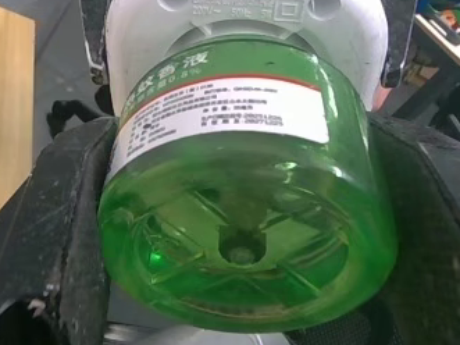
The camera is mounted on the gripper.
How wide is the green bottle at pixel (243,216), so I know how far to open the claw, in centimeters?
My estimate is 3.7 centimeters.
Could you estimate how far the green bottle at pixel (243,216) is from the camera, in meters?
I'd say 0.072 meters.
